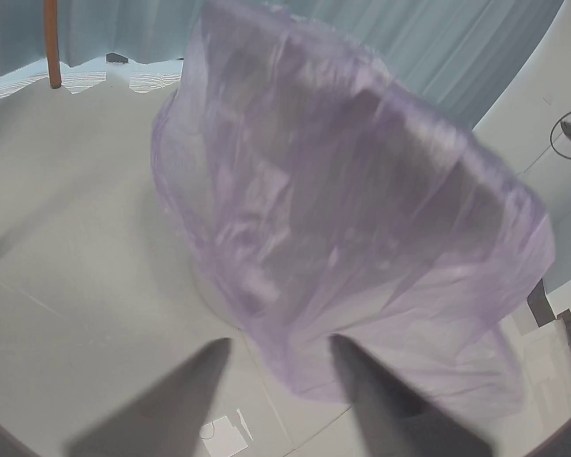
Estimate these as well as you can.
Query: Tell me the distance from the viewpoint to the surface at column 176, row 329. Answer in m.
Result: 0.214m.
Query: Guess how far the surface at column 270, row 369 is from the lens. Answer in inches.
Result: 9.1in.
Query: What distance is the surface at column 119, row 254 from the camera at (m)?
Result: 0.229m.
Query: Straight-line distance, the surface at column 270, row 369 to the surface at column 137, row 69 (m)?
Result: 0.732m.
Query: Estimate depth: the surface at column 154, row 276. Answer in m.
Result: 0.235m.
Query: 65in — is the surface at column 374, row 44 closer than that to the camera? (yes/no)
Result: Yes.
